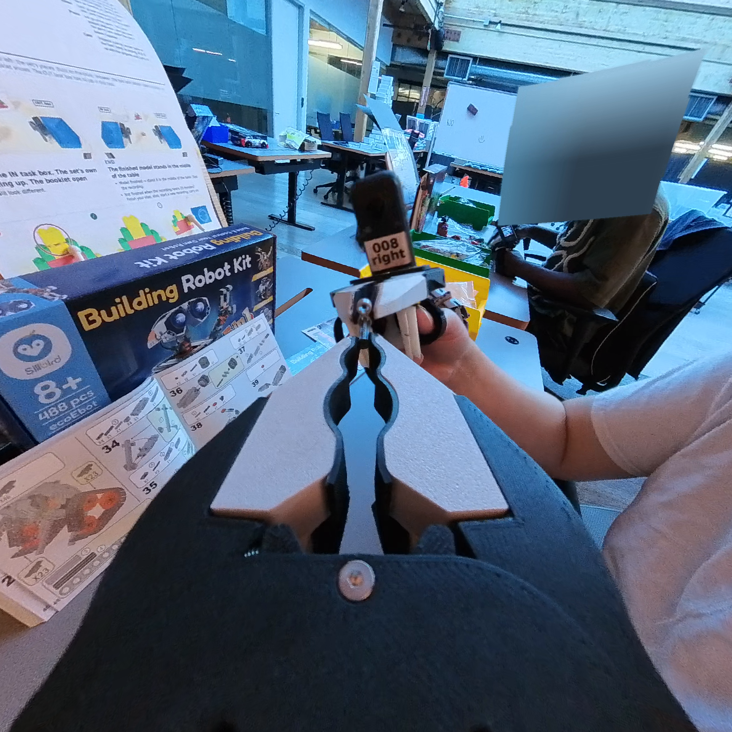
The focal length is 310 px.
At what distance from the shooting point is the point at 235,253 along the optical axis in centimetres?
37.1

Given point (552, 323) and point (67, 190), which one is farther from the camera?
point (552, 323)

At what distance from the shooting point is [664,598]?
0.883 ft

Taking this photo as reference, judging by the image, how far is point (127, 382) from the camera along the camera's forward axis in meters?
0.311

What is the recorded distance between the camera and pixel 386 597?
0.048 m

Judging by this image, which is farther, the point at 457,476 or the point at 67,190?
the point at 67,190

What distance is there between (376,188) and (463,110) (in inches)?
158.23

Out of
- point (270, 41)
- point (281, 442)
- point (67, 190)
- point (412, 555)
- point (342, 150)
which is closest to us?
point (412, 555)

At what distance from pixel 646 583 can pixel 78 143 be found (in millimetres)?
709

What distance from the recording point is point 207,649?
0.141 ft

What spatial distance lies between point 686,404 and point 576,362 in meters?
1.081

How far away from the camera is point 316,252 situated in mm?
1040

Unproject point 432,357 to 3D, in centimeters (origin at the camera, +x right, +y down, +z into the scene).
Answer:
(6.5, -0.8, 29.8)

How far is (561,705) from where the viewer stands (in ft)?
0.126

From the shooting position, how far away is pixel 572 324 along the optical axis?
1.131 metres

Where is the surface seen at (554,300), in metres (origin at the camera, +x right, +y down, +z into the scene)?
(0.638, -0.222, 1.039)

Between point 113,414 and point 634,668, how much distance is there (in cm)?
36.7

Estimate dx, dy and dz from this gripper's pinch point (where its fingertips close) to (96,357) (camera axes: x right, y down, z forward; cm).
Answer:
(-23.9, 0.7, 12.0)

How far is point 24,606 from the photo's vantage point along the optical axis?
0.251 meters

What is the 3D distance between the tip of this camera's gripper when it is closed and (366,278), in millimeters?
125

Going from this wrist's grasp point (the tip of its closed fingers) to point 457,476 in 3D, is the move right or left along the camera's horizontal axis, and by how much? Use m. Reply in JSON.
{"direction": "right", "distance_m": 0.022}

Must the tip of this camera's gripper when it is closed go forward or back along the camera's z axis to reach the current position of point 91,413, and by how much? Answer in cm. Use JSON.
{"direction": "forward", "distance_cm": 13.9}

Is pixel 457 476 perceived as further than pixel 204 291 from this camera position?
No

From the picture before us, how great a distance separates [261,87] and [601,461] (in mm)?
6813

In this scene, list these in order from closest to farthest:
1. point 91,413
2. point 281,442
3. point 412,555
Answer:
1. point 412,555
2. point 281,442
3. point 91,413

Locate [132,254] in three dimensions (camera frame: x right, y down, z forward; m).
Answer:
(-0.234, -0.112, 0.308)

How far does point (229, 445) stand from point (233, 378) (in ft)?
1.199
